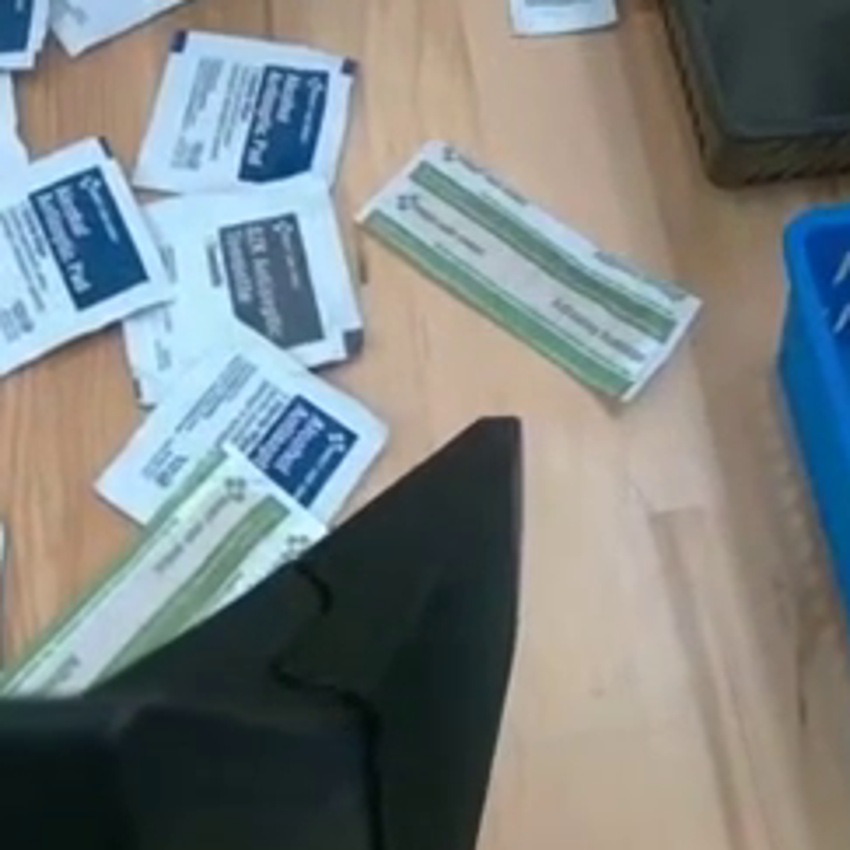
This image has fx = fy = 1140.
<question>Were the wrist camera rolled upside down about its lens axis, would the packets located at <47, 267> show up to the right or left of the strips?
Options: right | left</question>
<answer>right</answer>
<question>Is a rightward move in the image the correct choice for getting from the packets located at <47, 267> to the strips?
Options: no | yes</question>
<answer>yes</answer>
